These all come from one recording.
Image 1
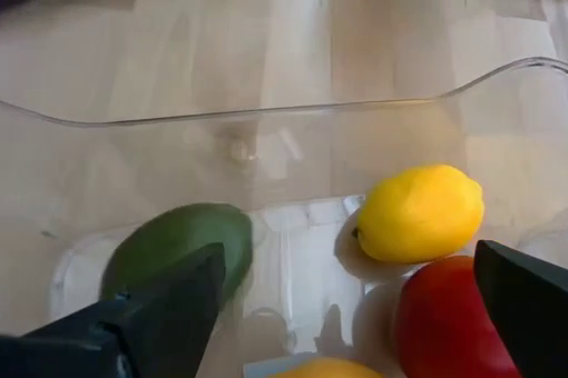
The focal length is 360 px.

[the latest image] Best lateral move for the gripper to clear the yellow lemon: left.
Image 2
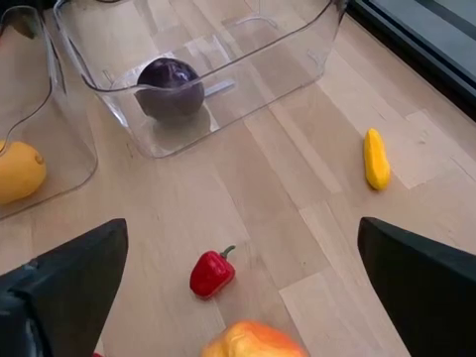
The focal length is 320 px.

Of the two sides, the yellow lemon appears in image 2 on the left.
